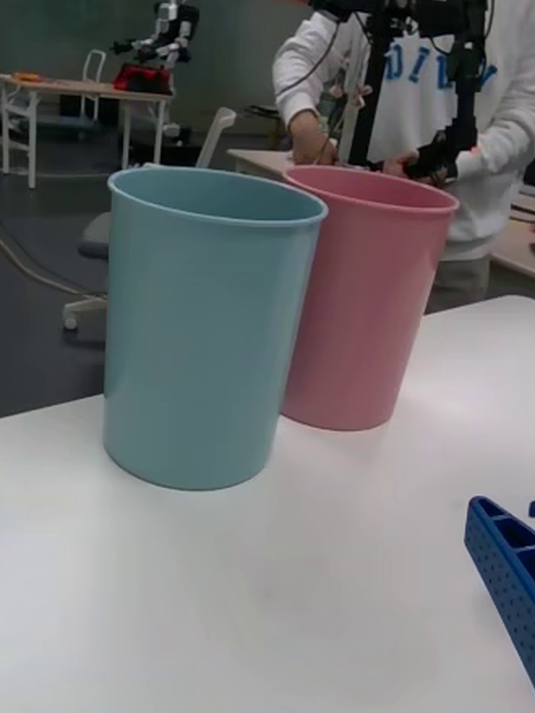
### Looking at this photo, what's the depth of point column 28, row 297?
2551 millimeters

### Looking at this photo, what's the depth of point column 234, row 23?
5300 millimeters

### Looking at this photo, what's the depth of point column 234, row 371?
415 millimeters

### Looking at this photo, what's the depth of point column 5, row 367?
2034 millimeters

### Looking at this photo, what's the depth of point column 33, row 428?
485 millimeters

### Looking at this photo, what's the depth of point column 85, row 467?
456 millimeters

